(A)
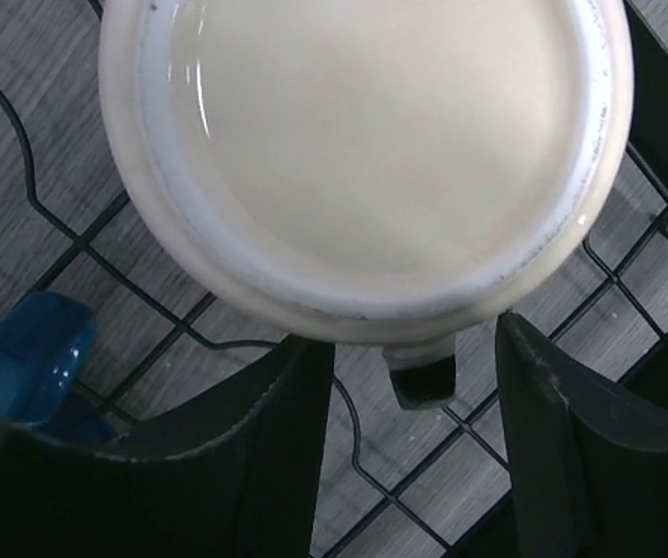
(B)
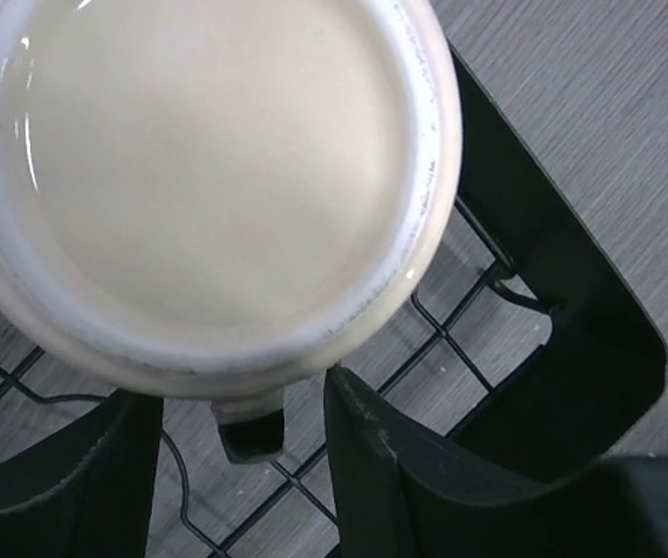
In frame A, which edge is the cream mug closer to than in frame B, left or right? right
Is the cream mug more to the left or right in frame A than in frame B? right
